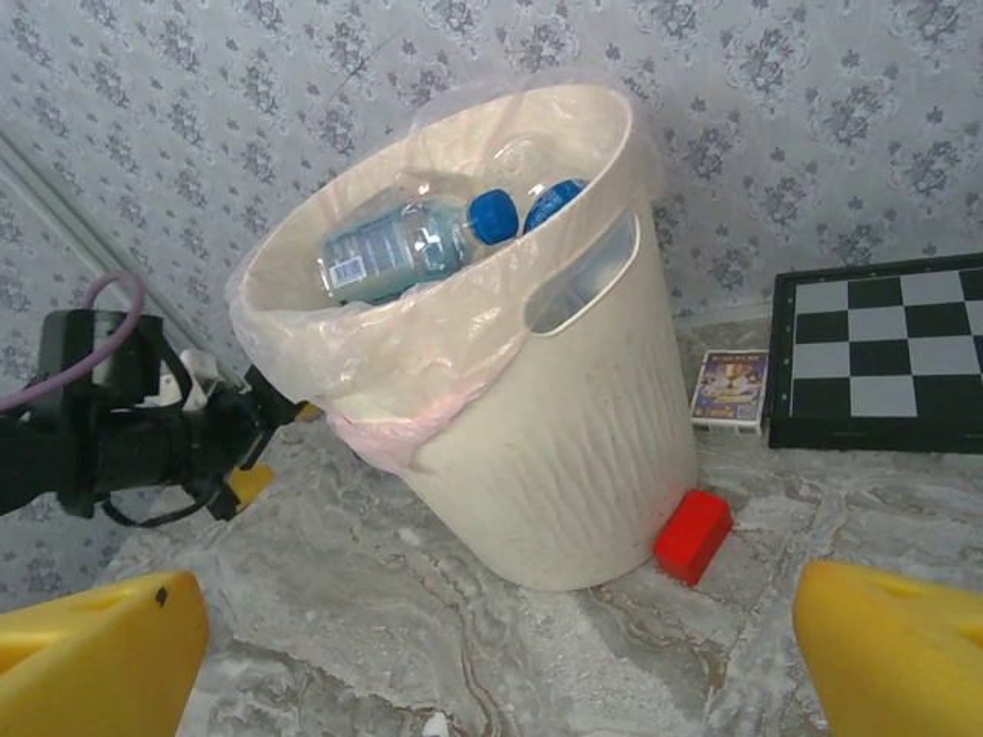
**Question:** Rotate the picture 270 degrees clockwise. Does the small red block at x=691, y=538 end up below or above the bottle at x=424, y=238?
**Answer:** Above.

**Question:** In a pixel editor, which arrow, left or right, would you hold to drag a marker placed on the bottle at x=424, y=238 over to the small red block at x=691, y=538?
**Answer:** Right.

